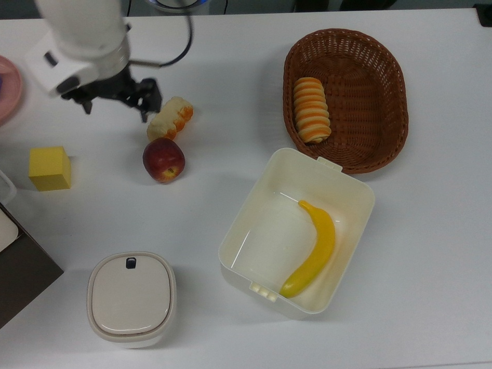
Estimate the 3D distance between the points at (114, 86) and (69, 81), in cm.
7.3
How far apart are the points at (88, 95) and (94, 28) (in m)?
0.193
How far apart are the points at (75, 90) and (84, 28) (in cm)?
22.5
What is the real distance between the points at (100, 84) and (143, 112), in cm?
11.8
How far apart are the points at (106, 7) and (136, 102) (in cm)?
21.9
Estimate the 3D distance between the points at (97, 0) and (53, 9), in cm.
4.8
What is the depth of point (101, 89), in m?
0.615
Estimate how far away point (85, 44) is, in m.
0.518
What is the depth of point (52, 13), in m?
0.481
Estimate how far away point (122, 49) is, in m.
0.551
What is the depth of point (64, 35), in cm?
51.6
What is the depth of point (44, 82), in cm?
54.2
